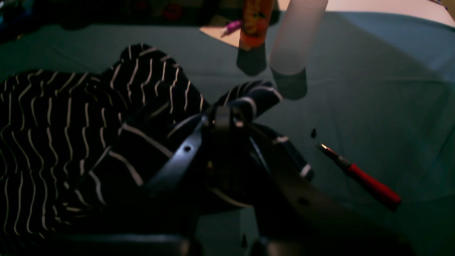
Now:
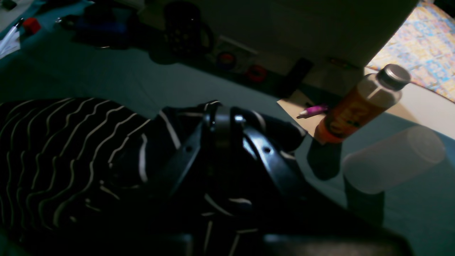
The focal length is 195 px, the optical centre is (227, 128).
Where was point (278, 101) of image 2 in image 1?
[200, 29]
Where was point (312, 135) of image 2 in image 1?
[237, 46]
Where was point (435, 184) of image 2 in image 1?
[348, 51]
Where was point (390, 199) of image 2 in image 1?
[312, 73]
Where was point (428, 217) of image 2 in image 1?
[345, 76]
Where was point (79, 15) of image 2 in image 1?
out of view
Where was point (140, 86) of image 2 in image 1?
[61, 54]
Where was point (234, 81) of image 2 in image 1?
[153, 24]
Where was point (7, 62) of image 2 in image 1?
out of view
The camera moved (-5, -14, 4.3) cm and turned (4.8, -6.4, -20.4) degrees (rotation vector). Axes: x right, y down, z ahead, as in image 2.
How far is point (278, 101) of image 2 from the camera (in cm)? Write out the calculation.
In image 1: (200, 29)
Lens distortion: small
With the camera's turn undone = (200, 29) rotated by (-4.8, 6.4, 20.4) degrees = (254, 49)
Disparity in y = 49 - 101 = -52 px
Pixels from centre = 49 - 128 = -79 px
Depth = (focal length * move down - pixels from centre * move ahead) / disparity = (195 * (-14) - (-79) * 4.3) / (-52) = (-2730 - (-339.7)) / (-52) = -2390.3 / (-52) = 46.0 cm
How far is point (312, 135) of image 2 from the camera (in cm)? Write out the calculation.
In image 1: (237, 46)
Lens distortion: small
With the camera's turn undone = (237, 46) rotated by (-4.8, 6.4, 20.4) degrees = (283, 75)
Disparity in y = 75 - 135 = -60 px
Pixels from centre = 75 - 128 = -53 px
Depth = (focal length * move down - pixels from centre * move ahead) / disparity = (195 * (-14) - (-53) * 4.3) / (-60) = (-2730 - (-227.9)) / (-60) = -2502.1 / (-60) = 41.7 cm
